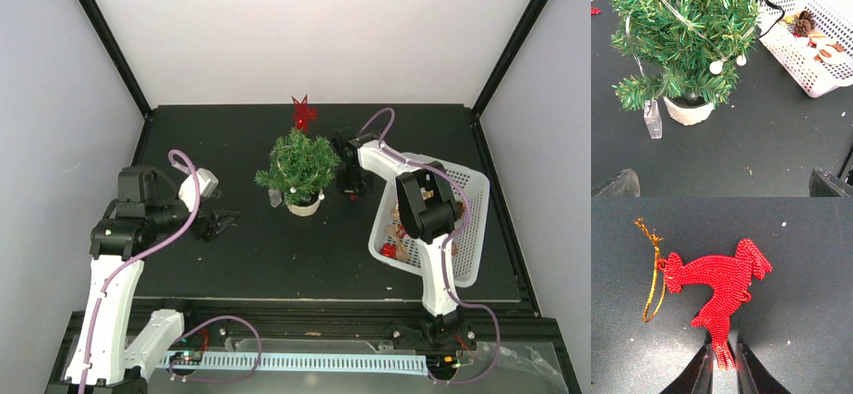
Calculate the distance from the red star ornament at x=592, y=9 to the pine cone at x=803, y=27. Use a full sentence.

The vector from the red star ornament at x=592, y=9 to the pine cone at x=803, y=27 has a length of 558 millimeters.

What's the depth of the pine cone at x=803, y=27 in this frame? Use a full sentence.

The pine cone at x=803, y=27 appears at a camera distance of 609 millimeters.

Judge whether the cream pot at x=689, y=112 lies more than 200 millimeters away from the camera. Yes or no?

yes

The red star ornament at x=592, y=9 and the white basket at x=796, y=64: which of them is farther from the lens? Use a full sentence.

Between the white basket at x=796, y=64 and the red star ornament at x=592, y=9, the one that lies farther from the camera is the red star ornament.

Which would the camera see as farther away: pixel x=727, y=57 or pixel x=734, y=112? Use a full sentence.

Of pixel x=727, y=57 and pixel x=734, y=112, the more remote from the camera is pixel x=734, y=112.

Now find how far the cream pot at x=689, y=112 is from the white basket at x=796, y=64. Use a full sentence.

Going straight from the white basket at x=796, y=64 to the cream pot at x=689, y=112 covers 265 millimeters.

